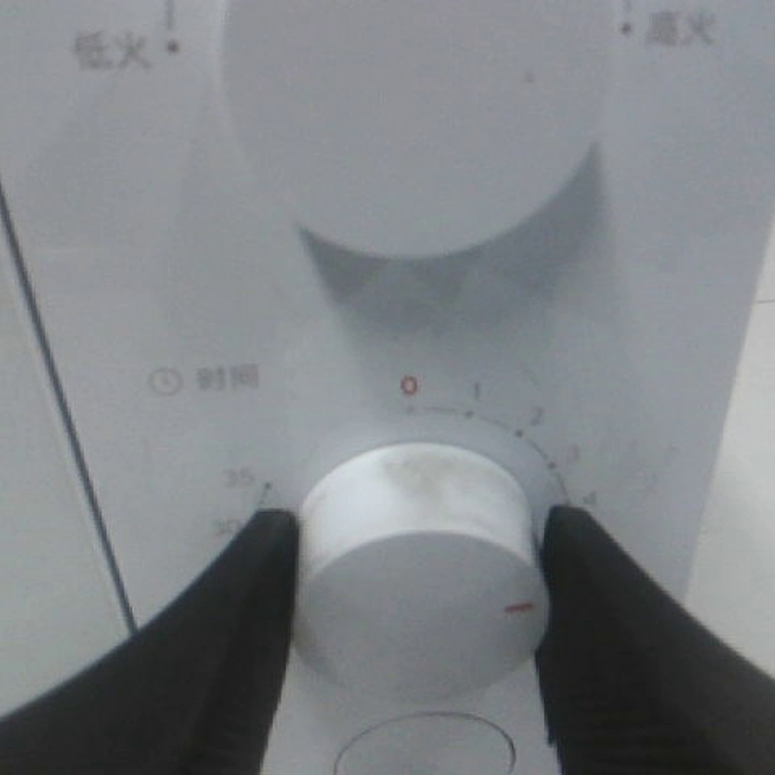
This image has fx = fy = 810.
Q: How wide is the round white plastic timer knob located at (422, 596) where the fingers would close on it?
A: About 3.1cm.
